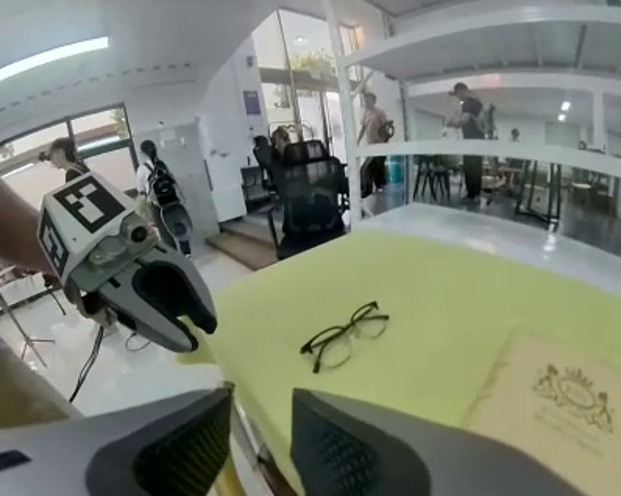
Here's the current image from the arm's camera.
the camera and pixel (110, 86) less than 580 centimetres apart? Yes
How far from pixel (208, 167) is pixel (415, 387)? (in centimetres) Roughly 395.0 centimetres
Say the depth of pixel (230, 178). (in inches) Roughly 147.8 inches
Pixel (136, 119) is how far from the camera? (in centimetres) Roughly 284.7 centimetres
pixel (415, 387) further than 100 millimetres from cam Yes
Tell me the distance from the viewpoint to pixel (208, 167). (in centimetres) Roughly 347.7 centimetres
